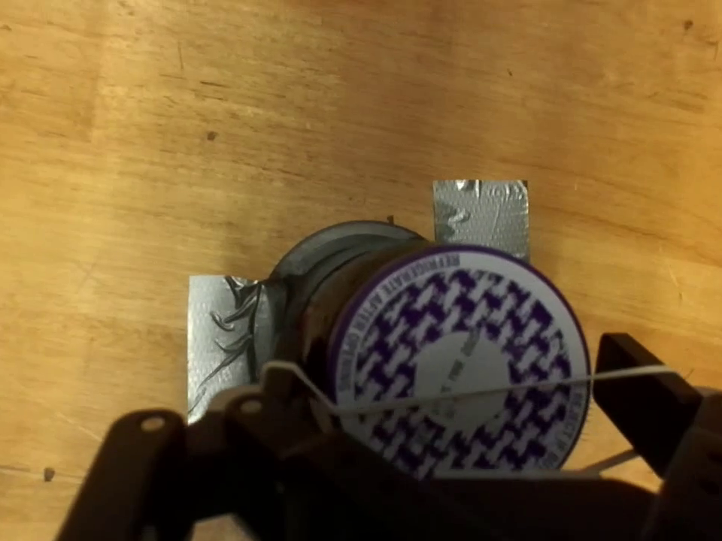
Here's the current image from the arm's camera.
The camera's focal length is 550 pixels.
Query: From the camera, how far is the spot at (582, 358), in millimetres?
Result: I'd say 142 mm.
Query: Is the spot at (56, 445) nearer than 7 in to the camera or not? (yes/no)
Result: no
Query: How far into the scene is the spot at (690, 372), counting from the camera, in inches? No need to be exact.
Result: Around 11 in.
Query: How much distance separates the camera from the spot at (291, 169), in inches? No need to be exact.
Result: 10 in from the camera.
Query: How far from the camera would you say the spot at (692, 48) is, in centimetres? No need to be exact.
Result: 29 cm.
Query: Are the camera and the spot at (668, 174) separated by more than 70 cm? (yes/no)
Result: no
